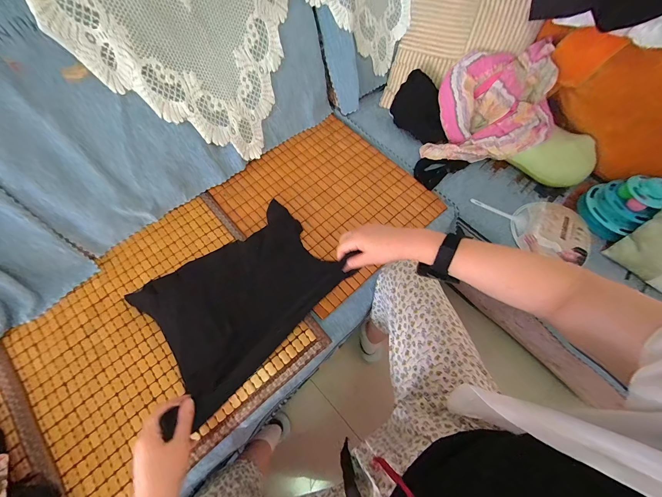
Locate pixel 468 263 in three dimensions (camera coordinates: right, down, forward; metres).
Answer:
(0.194, 0.021, 0.398)

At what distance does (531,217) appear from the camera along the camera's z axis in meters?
0.826

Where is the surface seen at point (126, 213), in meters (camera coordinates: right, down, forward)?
(-0.479, -0.082, 0.659)

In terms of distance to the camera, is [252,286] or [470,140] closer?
[252,286]

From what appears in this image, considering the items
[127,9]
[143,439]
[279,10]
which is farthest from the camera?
[279,10]

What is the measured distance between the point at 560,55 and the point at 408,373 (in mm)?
1016

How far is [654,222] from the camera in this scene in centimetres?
76.1

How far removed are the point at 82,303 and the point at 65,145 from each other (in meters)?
0.336

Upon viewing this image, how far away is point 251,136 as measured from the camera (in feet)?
2.566

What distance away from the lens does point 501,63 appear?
32.36 inches

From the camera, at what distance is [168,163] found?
677 mm

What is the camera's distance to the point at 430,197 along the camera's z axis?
2.722 ft

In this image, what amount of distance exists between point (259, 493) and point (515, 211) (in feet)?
3.131

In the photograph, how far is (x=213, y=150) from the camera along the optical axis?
722mm

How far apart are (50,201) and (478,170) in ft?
3.582

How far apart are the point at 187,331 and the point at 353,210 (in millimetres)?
504

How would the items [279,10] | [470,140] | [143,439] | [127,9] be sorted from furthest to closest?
[470,140]
[279,10]
[127,9]
[143,439]

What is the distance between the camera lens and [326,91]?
908 millimetres

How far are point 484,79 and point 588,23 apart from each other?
24.5 centimetres

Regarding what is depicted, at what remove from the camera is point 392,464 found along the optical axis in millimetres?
388

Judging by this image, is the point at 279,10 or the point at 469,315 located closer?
the point at 279,10

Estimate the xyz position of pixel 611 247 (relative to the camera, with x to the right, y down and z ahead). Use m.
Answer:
(0.780, -0.003, 0.784)

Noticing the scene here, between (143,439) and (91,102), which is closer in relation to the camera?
(143,439)
